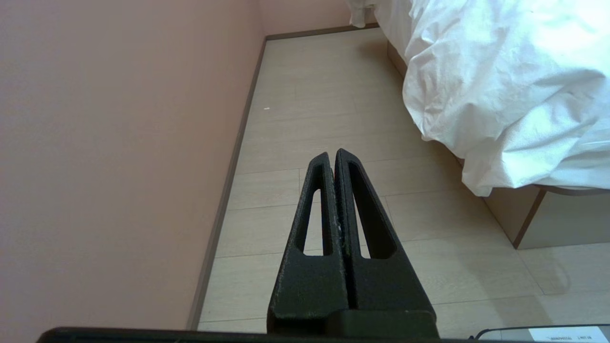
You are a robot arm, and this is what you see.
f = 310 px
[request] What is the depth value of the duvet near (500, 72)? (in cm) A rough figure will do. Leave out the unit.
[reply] 47
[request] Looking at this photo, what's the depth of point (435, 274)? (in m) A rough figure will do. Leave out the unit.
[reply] 0.83
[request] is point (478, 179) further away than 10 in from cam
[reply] yes
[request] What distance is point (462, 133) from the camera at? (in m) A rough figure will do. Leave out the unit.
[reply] 0.54
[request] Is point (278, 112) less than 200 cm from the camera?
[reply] yes
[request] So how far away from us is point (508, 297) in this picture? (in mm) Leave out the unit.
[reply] 764
